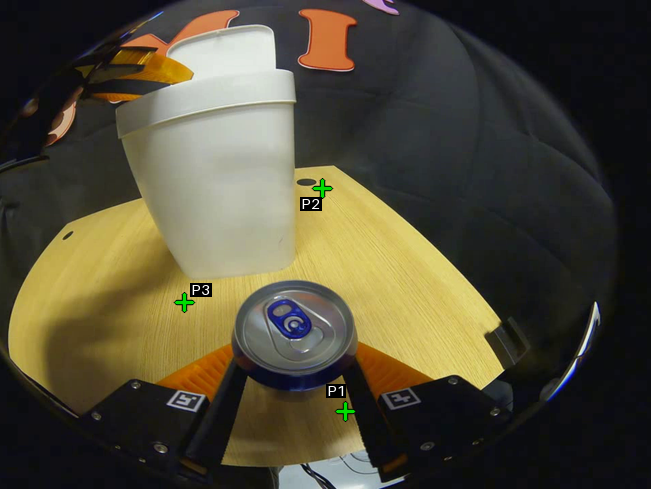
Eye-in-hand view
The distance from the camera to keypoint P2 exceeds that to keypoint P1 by 0.368 m.
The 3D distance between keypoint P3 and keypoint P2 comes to 0.413 m.
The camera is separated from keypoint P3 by 0.228 m.
